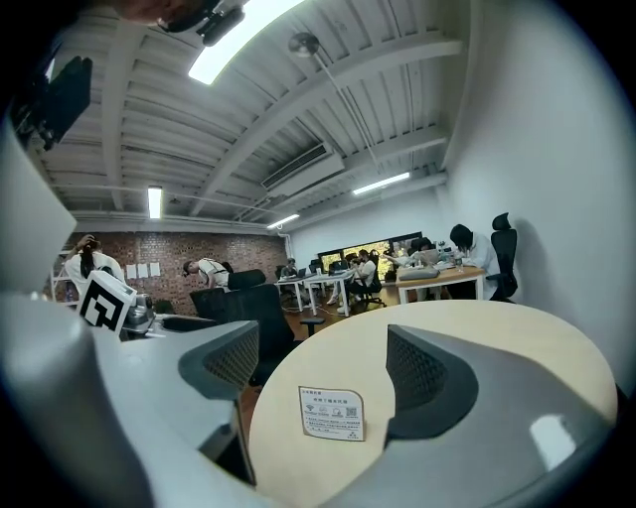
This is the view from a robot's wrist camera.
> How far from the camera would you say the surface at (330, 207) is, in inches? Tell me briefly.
The z-distance from the camera to the surface at (330, 207) is 171 in.
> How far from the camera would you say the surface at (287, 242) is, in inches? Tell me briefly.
The z-distance from the camera to the surface at (287, 242) is 214 in.
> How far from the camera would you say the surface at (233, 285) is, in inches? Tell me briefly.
The z-distance from the camera to the surface at (233, 285) is 43 in.
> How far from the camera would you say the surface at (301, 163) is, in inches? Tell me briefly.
The z-distance from the camera to the surface at (301, 163) is 82 in.
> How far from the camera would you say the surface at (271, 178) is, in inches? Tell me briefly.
The z-distance from the camera to the surface at (271, 178) is 94 in.
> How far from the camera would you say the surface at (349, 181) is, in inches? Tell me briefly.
The z-distance from the camera to the surface at (349, 181) is 137 in.
